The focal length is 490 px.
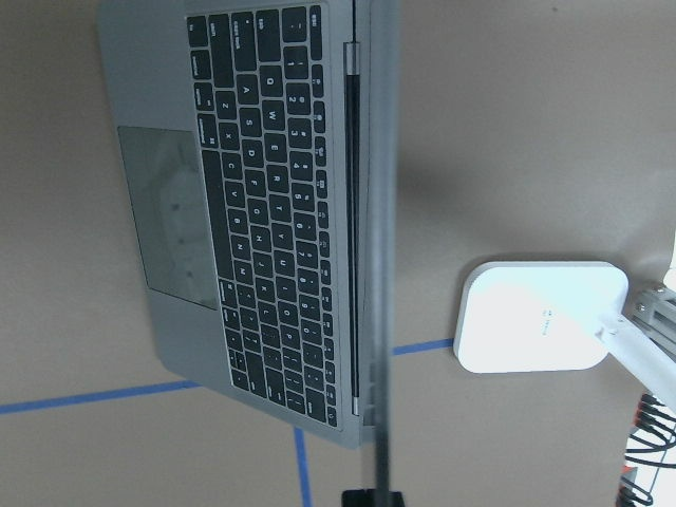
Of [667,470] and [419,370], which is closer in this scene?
[419,370]

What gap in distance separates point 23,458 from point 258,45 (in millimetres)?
465

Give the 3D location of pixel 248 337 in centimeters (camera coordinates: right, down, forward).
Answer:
(-6.7, 6.1, 36.6)

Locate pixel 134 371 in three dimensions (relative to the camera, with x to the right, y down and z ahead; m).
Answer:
(-0.192, 0.109, 0.462)

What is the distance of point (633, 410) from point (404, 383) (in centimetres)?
28.7

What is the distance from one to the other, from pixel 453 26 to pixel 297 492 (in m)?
0.492

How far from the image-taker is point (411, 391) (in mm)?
520

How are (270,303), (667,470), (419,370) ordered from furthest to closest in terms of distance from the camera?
1. (667,470)
2. (419,370)
3. (270,303)

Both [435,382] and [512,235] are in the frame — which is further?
[435,382]

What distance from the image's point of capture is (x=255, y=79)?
0.277 metres

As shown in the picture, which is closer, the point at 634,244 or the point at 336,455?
the point at 634,244

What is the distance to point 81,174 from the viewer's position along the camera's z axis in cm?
39.3

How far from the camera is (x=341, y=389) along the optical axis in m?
0.321

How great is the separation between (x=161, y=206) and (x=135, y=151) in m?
0.046

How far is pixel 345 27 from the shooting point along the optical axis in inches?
9.29

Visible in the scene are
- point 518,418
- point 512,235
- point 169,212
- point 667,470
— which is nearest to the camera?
point 169,212

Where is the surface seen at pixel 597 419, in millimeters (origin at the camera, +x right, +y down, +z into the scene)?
(303, 192, 571)

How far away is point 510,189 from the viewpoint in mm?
453

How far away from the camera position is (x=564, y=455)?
1.914 feet

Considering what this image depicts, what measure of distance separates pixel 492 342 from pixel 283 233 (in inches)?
11.51

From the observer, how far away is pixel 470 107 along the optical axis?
1.369 feet

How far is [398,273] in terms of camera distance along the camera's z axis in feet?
1.535

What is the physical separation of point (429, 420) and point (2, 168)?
0.467m
